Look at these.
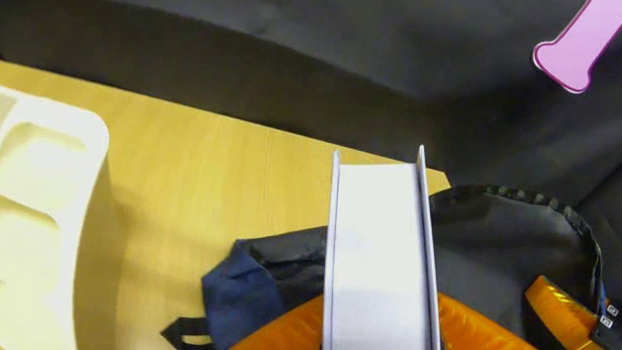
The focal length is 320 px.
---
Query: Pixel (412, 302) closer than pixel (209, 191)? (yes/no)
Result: yes
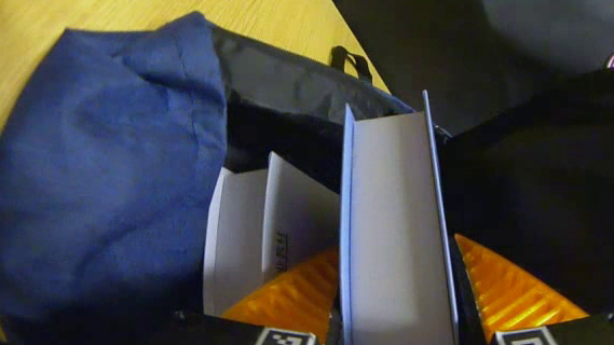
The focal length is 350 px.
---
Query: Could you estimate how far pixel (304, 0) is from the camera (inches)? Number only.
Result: 12.5
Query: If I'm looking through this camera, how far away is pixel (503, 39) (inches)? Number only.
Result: 15.2
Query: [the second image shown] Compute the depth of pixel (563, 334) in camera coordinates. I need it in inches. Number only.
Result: 2.4
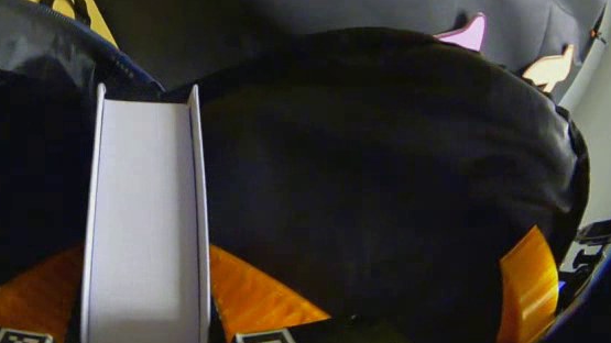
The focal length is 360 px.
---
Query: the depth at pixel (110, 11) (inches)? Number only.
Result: 14.2
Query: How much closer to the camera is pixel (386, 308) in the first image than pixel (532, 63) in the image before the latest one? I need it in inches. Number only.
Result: 12.2
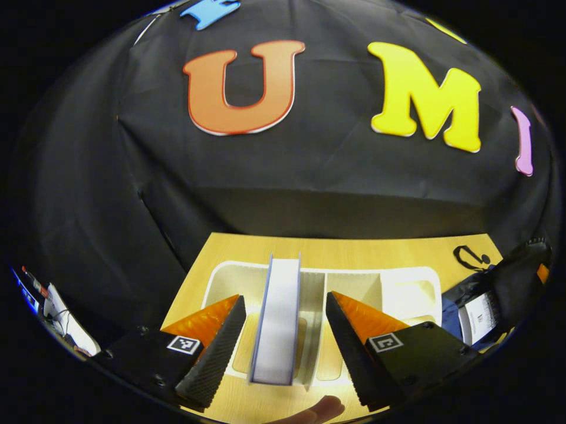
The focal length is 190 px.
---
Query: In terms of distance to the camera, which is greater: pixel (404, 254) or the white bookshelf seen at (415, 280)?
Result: pixel (404, 254)
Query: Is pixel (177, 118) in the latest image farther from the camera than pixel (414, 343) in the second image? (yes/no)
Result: yes
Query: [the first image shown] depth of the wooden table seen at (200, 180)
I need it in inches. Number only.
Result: 17.4
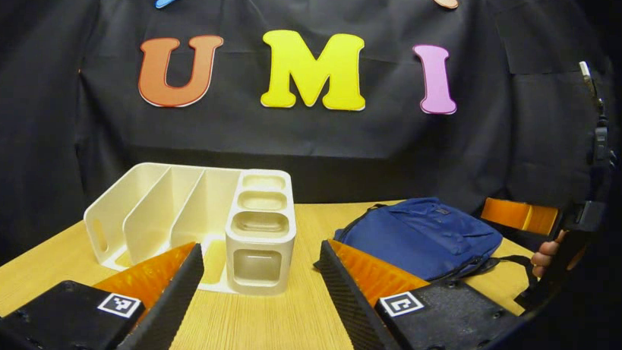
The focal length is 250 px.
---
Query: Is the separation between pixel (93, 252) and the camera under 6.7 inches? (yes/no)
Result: no
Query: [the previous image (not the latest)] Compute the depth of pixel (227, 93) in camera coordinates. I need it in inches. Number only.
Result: 12.9
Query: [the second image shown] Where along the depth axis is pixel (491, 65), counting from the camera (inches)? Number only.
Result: 17.1
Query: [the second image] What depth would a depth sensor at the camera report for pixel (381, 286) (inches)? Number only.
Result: 4.5
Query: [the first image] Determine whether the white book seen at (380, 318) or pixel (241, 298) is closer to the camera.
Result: white book seen at (380, 318)
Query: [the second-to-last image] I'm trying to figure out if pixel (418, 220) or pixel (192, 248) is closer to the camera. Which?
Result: pixel (418, 220)
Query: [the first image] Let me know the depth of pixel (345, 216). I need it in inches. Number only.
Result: 4.8
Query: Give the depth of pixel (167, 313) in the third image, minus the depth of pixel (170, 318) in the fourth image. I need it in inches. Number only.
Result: -8.3
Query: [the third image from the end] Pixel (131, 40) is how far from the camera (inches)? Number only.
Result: 16.6
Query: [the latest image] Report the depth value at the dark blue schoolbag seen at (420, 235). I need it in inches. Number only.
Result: 17.9
